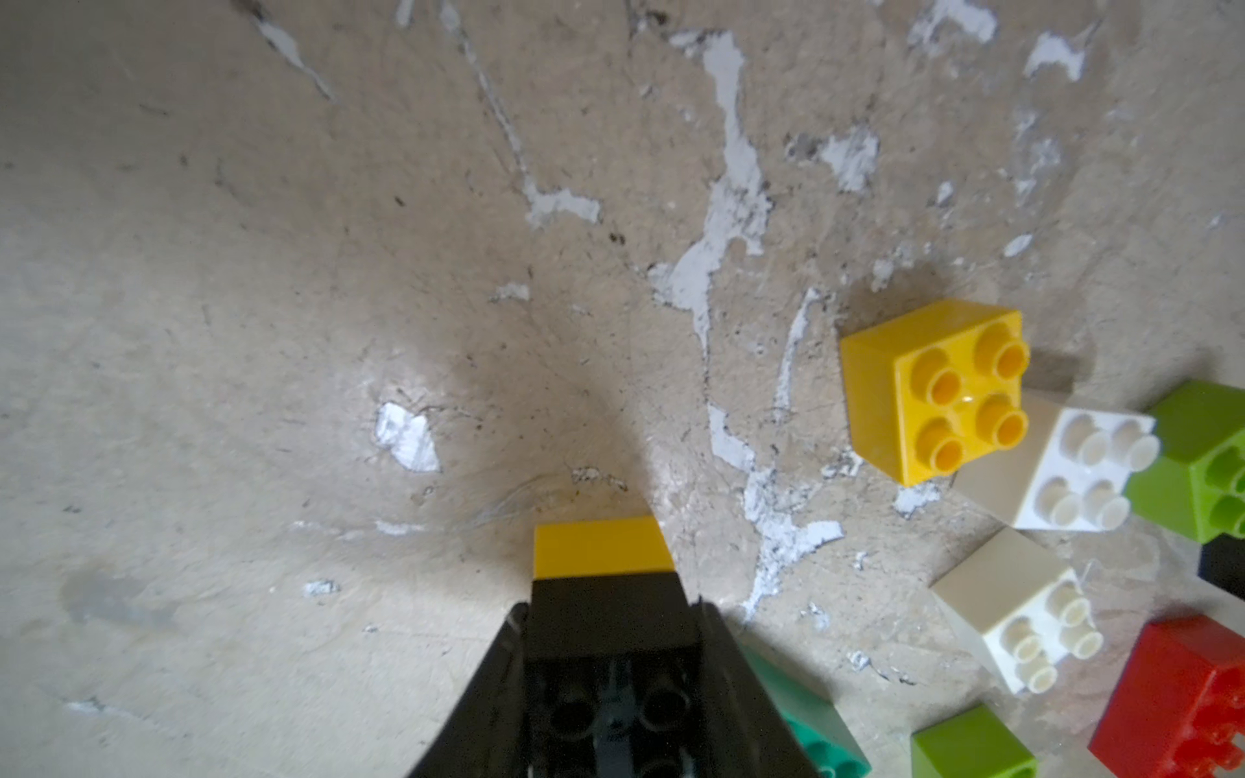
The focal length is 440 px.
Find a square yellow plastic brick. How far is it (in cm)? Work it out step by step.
Pixel: (599, 548)
Endpoints: (534, 551), (665, 543)
Apparent size = sqrt((665 - 534)^2 + (551 - 543)^2) = 131 px
Actual size: about 3.1 cm
Depth = focal length * actual size / apparent size = 440 * 3.1 / 131 = 10.4 cm
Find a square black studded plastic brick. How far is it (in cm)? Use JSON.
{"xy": [610, 632], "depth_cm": 7.9}
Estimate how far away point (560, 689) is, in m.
0.074
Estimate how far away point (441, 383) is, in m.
0.098
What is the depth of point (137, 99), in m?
0.076
